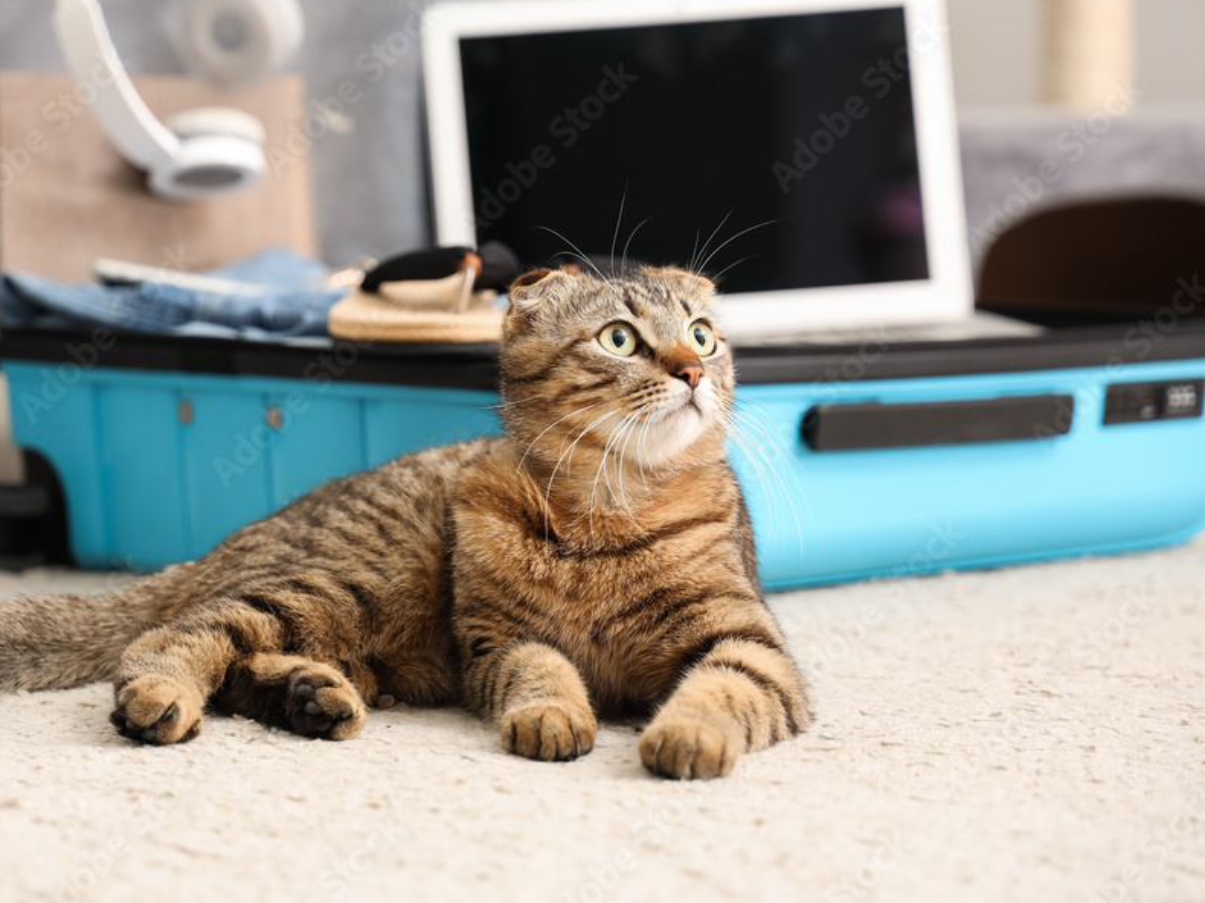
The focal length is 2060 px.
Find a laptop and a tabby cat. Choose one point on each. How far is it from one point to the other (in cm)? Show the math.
Laptop: pixel (720, 147), depth ≈ 125.6 cm
Tabby cat: pixel (429, 572), depth ≈ 94.7 cm
Offset in the image plane ≈ 29.2 cm
Depth offset = 125.6 - 94.7 = 30.9 cm
Total distance = √(offset in the image plane² + depth offset²) = √(29.2² + 30.9²) = 42.5 cm
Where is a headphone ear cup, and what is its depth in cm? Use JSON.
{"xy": [243, 26], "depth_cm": 144.0}
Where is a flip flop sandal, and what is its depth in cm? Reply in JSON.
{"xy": [429, 298], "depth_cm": 109.7}
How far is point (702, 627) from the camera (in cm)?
89.8
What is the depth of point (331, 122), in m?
1.512
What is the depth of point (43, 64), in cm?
137.1
